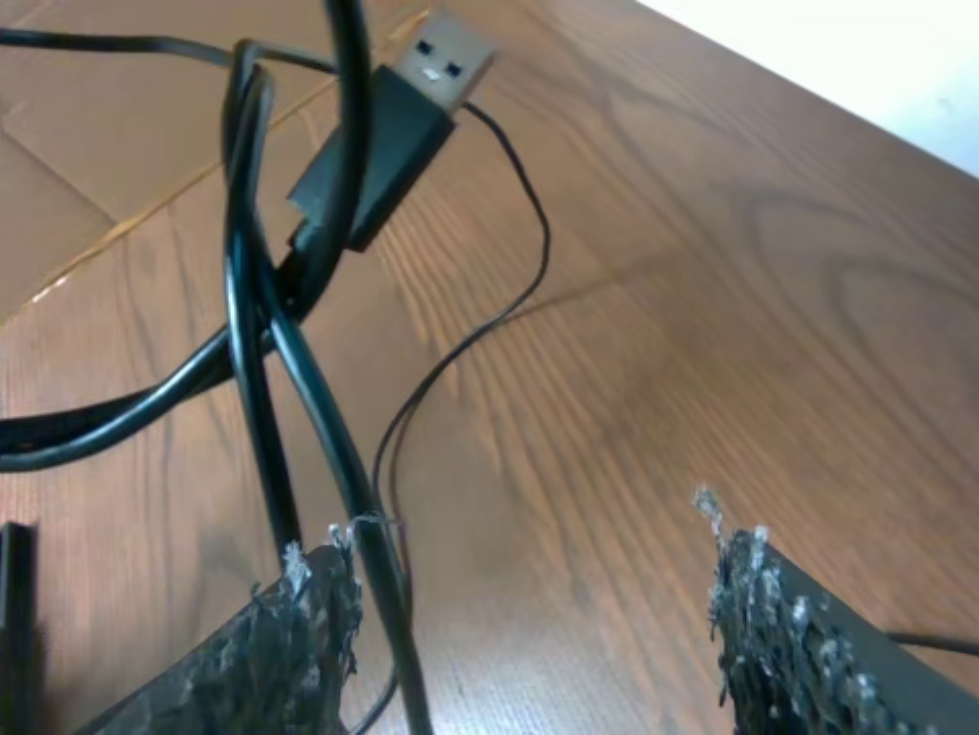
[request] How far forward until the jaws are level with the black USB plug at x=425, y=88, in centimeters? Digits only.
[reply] 4.1
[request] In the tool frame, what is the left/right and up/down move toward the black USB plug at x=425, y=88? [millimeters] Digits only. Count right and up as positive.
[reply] -15, 67
